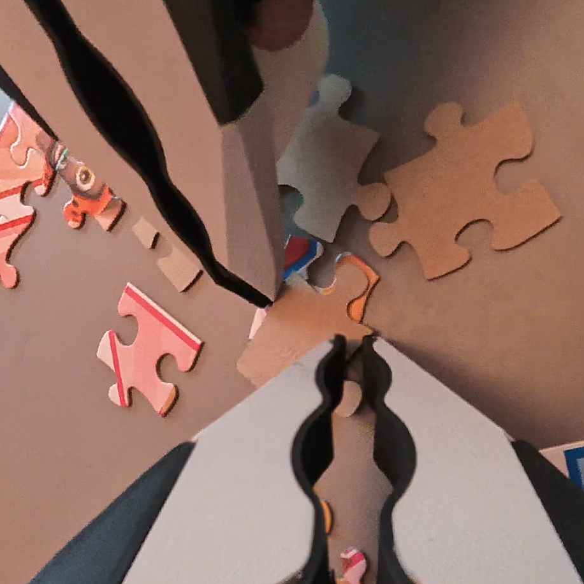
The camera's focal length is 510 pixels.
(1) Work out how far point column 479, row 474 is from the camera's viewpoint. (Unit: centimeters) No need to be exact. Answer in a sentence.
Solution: The estimated depth of point column 479, row 474 from the camera is 8 cm.
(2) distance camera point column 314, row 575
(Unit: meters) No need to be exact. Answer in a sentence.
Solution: In camera coordinates, point column 314, row 575 has a depth of 0.06 m.
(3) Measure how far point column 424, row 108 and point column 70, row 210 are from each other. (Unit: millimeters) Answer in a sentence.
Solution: The vector from point column 424, row 108 to point column 70, row 210 has a length of 143 mm.
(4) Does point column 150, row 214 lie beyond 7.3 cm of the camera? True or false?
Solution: true
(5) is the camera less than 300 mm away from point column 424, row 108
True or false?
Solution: true
